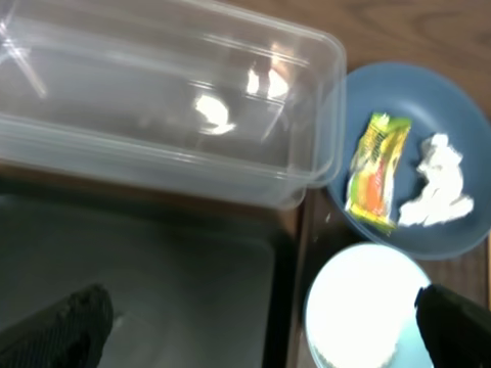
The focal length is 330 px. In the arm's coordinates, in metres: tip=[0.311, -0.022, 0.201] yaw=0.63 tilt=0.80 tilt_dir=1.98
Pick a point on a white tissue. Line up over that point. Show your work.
White tissue: pixel (441, 204)
Spot straight below the gripper: (208, 296)
Error right in the image ≈ 0.228 m
Error up in the image ≈ 0.090 m
Image right, in the arm's axes = (cos(yaw), sin(yaw)) = (cos(0.63), sin(0.63)) = (0.808, 0.589)
Image up, in the arm's axes = (-sin(yaw), cos(yaw)) = (-0.589, 0.808)
Move = error right × image right + error up × image up = 0.228 × (0.808, 0.589) + 0.090 × (-0.589, 0.808) = (0.131, 0.207) m
Target = tip + move = (0.311, -0.022) + (0.131, 0.207) = (0.442, 0.185) m
Distance to move = √(0.131² + 0.207²) = 0.245 m
Lined up to begin with (within 0.02 m)? 0.245 ≥ 0.02, so no
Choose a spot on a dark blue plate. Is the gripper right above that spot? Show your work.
Dark blue plate: pixel (396, 88)
Spot straight below the gripper: (208, 296)
Error right in the image ≈ 0.189 m
Error up in the image ≈ 0.220 m
Image right, in the arm's axes = (cos(yaw), sin(yaw)) = (cos(0.63), sin(0.63)) = (0.808, 0.589)
Image up, in the arm's axes = (-sin(yaw), cos(yaw)) = (-0.589, 0.808)
Move = error right × image right + error up × image up = 0.189 × (0.808, 0.589) + 0.220 × (-0.589, 0.808) = (0.023, 0.289) m
Target = tip + move = (0.311, -0.022) + (0.023, 0.289) = (0.334, 0.267) m
Distance to move = √(0.023² + 0.289²) = 0.290 m
Lined up (within 0.02 m)? 0.290 ≥ 0.02, so no
